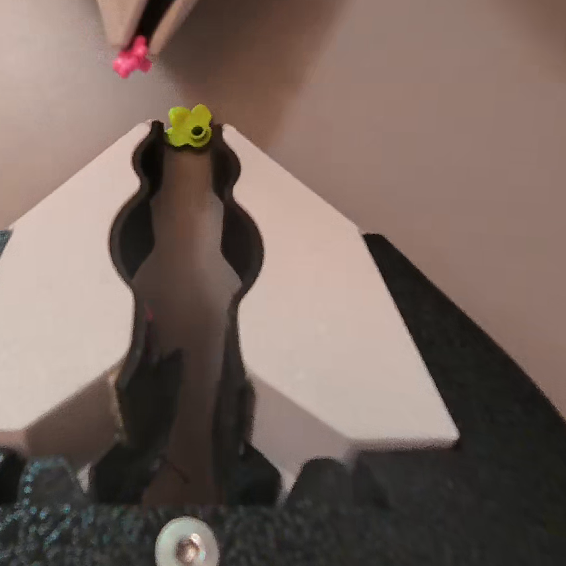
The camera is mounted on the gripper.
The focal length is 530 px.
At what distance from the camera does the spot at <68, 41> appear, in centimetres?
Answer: 14.1 centimetres
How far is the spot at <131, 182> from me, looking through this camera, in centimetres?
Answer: 10.1 centimetres
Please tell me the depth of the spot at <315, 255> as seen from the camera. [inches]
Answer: 3.7 inches
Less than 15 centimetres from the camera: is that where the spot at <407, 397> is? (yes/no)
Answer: yes
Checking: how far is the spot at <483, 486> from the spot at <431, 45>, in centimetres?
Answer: 13.7 centimetres
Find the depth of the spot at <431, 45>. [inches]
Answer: 6.5 inches
